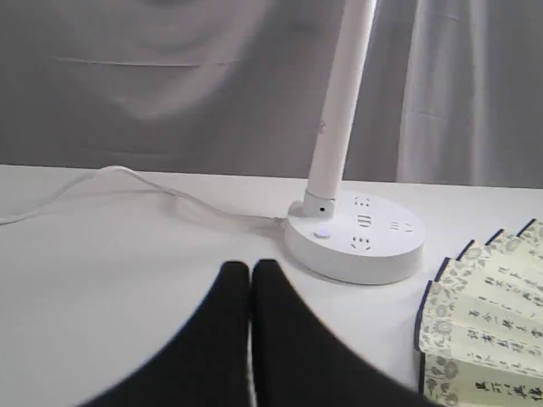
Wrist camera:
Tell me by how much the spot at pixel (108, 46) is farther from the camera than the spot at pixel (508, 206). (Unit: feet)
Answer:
2.1
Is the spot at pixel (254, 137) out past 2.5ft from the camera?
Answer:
Yes.
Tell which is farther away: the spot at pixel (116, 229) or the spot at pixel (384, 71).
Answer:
spot at pixel (384, 71)
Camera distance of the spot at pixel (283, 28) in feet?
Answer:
4.3
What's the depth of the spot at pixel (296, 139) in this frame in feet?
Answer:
4.6
